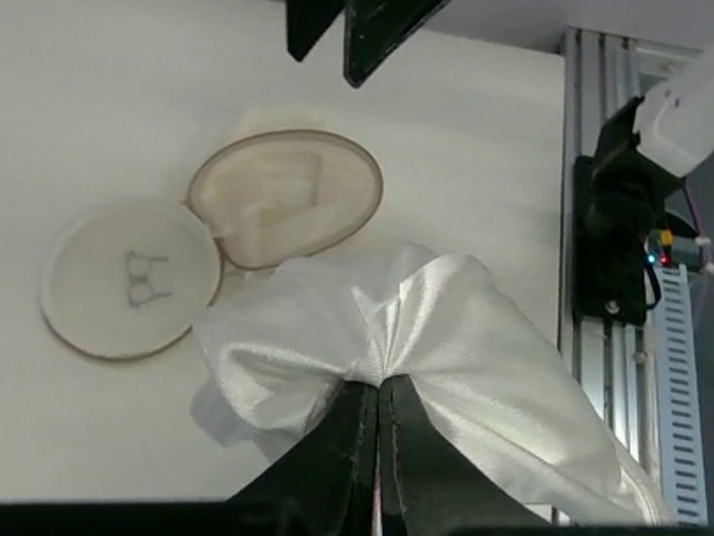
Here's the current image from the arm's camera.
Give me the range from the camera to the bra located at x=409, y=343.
0.152 m
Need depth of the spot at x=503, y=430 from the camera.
0.160 m
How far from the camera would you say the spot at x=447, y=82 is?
0.796 m
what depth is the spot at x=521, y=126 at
0.771 m
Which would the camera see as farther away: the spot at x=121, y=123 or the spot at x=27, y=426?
the spot at x=121, y=123
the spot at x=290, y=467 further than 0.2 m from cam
no
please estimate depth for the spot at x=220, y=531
0.033 m
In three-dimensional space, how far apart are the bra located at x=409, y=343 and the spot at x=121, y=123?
0.651 m
